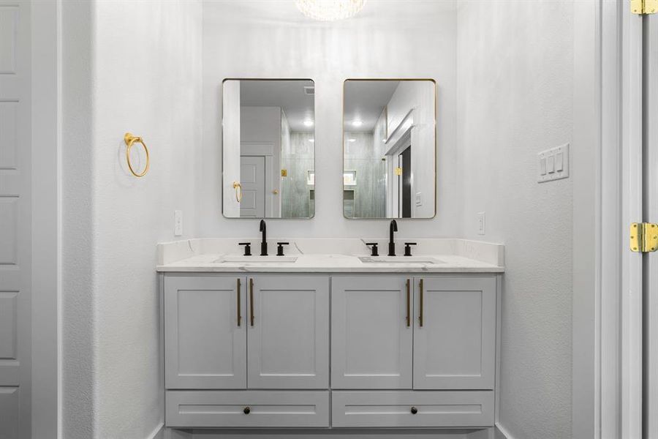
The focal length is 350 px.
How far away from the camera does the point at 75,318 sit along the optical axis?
1.23 meters

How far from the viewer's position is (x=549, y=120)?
4.31 feet

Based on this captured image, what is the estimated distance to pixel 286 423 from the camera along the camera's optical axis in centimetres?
169

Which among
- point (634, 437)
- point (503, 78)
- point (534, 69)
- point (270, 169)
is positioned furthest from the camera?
point (270, 169)

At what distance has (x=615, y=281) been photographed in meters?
1.08

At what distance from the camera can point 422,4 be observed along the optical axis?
7.31ft

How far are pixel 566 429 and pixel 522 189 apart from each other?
90 cm

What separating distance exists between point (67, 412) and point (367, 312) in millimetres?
1208

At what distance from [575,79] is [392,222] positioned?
118 centimetres

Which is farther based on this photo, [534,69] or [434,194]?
[434,194]

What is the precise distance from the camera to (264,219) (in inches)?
87.3

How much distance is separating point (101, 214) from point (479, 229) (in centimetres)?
178

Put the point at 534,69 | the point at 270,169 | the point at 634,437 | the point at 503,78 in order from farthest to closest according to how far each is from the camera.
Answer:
1. the point at 270,169
2. the point at 503,78
3. the point at 534,69
4. the point at 634,437

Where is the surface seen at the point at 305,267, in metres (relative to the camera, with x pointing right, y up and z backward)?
(-0.11, -0.23, -1.66)

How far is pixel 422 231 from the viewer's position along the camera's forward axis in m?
2.25

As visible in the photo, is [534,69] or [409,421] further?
[409,421]

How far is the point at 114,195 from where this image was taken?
1.33 metres

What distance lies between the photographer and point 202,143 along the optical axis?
2.23 metres

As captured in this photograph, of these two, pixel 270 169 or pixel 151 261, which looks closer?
pixel 151 261

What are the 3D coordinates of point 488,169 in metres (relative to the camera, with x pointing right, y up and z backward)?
(0.83, 0.26, -1.83)

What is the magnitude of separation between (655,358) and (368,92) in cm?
182

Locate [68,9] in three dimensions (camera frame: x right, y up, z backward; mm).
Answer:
(-892, 717, -1204)

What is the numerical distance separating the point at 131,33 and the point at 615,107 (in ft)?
5.83
